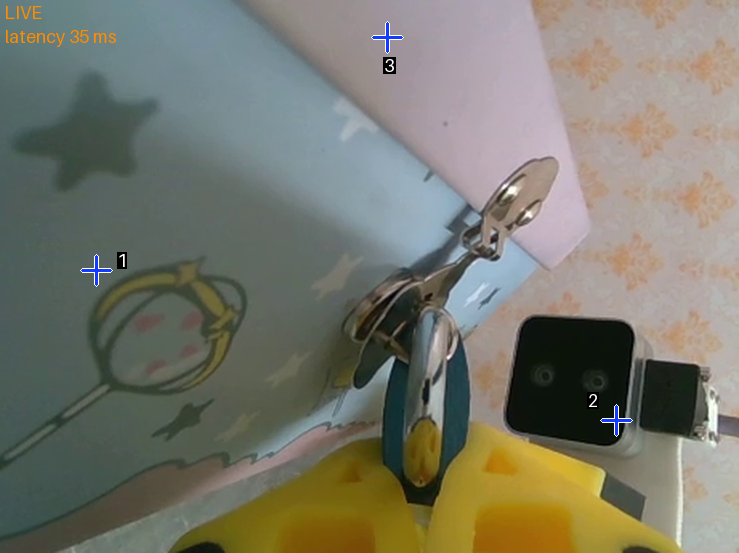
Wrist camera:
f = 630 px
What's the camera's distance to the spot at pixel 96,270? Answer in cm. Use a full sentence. The photo places the spot at pixel 96,270 at a depth of 6.2 cm.
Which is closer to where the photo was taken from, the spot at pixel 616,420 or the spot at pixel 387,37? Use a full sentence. Measured from the camera, the closer of the spot at pixel 616,420 and the spot at pixel 387,37 is the spot at pixel 387,37.
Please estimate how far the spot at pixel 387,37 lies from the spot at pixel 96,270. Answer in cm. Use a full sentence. The distance of the spot at pixel 387,37 from the spot at pixel 96,270 is about 3.7 cm.
